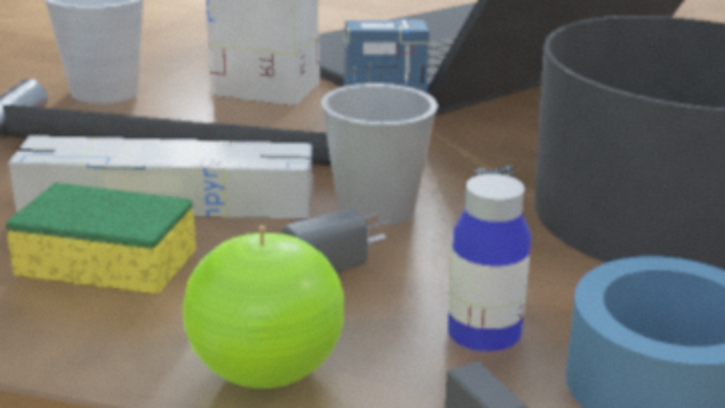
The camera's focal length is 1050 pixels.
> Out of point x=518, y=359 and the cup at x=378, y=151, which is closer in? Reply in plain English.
Point x=518, y=359, by the look of it.
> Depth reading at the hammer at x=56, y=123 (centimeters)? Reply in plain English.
Roughly 80.9 centimeters.
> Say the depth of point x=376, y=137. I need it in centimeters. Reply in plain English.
66.8 centimeters from the camera.
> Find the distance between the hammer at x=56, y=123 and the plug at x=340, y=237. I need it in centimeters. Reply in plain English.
Best guess: 28.6 centimeters.
